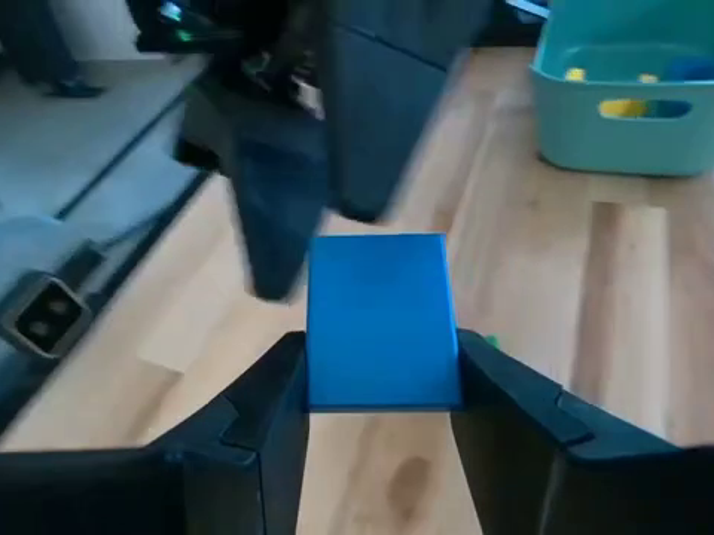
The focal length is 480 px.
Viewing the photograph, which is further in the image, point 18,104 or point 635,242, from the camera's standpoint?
point 18,104

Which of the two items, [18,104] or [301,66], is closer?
[301,66]

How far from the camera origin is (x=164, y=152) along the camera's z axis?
2081 millimetres

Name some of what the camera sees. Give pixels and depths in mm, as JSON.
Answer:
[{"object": "blue block", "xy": [381, 321], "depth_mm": 100}]

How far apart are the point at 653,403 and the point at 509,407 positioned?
221mm

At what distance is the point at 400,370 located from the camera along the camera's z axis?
9.6 centimetres

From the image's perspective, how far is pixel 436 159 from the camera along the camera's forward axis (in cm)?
40.2

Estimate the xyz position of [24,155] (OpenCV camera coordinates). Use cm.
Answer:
(-163.7, -55.3, 229.7)

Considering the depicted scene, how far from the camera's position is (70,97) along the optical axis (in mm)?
2671

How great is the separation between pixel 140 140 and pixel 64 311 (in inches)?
83.47

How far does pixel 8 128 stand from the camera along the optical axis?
2.541 metres

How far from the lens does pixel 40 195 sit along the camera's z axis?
2.035m

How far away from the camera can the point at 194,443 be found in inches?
2.34

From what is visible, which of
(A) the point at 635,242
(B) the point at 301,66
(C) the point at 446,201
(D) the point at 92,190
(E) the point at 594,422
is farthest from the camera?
(D) the point at 92,190

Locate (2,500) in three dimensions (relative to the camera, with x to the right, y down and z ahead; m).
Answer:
(-0.027, 0.018, 0.035)

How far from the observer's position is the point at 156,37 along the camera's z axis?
25.84 inches

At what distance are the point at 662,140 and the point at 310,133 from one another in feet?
0.846
